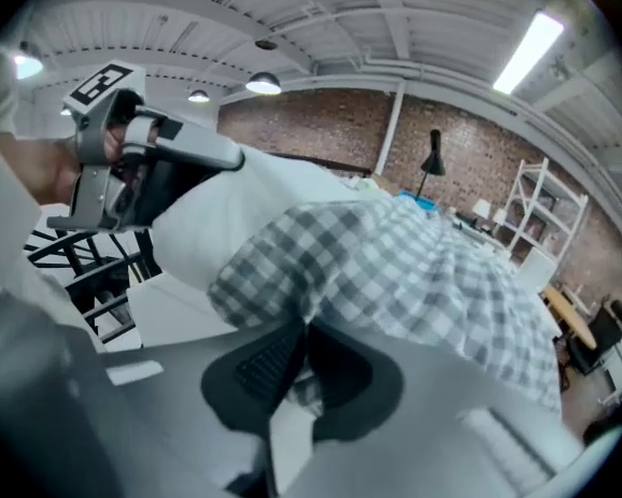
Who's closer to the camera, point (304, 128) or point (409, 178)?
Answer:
point (409, 178)
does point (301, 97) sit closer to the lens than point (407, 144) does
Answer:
no
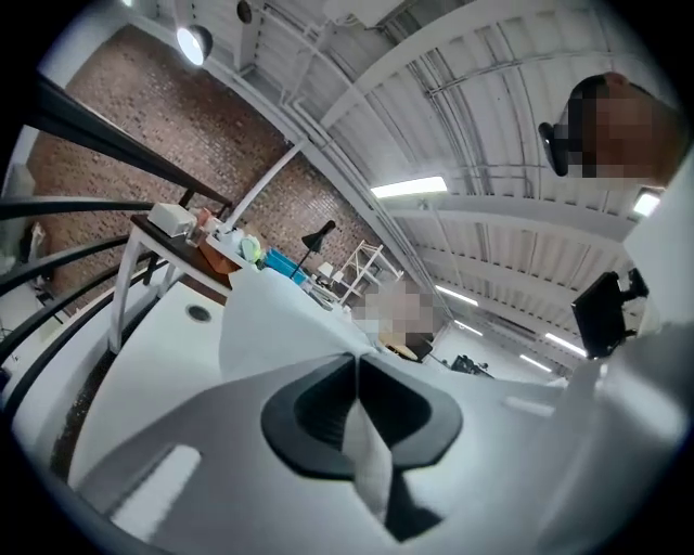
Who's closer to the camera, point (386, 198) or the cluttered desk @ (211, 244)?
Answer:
the cluttered desk @ (211, 244)
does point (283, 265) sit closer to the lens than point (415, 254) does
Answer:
yes
